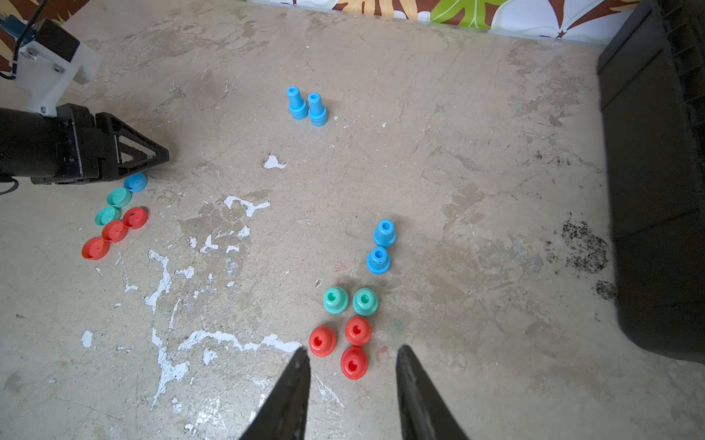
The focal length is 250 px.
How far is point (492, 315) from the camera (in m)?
0.254
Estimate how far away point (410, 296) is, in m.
0.265
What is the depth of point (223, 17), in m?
0.482
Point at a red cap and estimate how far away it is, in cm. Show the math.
Position in the image: (321, 341)
Endpoints: (309, 341), (336, 341)
Size in pixels = 336 - 309 = 27 px
Physical size: about 2.6 cm
Depth = focal length * physical size / size in pixels = 250 * 2.6 / 27 = 24.1 cm
